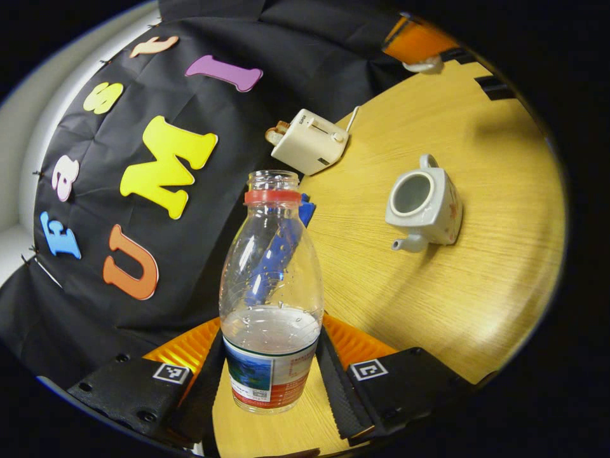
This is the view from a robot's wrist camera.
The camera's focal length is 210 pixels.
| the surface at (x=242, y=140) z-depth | 0.566 metres |
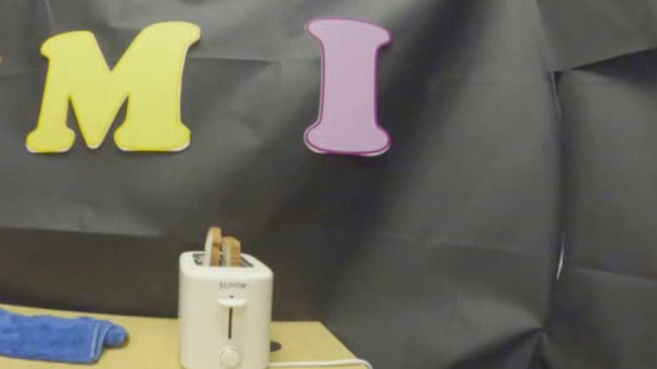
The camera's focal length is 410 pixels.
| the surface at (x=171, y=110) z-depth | 0.704 metres |
